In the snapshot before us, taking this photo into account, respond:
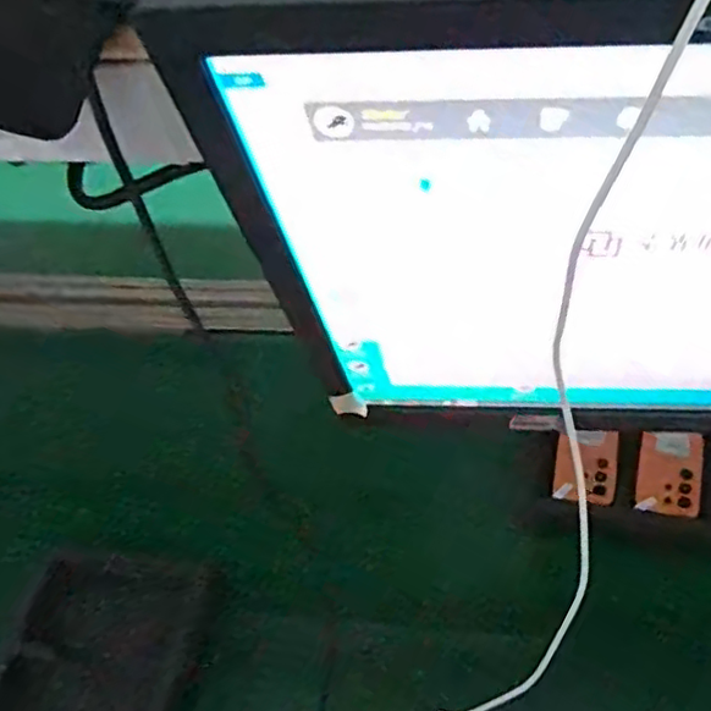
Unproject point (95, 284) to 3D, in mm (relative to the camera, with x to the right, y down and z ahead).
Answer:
(-415, -108, 1283)

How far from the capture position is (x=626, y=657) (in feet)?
2.408

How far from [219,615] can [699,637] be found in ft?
1.823

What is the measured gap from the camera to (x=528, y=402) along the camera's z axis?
0.461 metres

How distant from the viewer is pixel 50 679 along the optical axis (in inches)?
34.52

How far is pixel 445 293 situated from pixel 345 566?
1.443 feet

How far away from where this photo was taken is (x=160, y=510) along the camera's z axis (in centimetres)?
97.1

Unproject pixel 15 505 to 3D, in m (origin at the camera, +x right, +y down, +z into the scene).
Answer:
(-0.452, 0.207, 1.035)

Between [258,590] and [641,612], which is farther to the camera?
[258,590]

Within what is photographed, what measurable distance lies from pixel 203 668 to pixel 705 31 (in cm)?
81.7

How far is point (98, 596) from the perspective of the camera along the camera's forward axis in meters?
0.923

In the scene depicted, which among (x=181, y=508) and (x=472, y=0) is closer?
(x=472, y=0)

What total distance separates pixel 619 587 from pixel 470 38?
719mm

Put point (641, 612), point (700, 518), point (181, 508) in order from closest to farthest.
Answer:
point (641, 612)
point (700, 518)
point (181, 508)

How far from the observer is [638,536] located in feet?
2.759

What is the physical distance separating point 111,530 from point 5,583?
0.141 m

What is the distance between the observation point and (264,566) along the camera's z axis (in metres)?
0.890

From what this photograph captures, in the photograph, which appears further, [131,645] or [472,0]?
[131,645]

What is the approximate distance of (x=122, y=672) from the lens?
86.4 centimetres

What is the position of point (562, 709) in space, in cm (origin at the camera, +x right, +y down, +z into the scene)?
(21.8, 37.4, 71.1)

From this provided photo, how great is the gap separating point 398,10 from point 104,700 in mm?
851

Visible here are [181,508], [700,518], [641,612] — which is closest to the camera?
[641,612]

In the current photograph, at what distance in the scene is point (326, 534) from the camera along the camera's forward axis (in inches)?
35.66
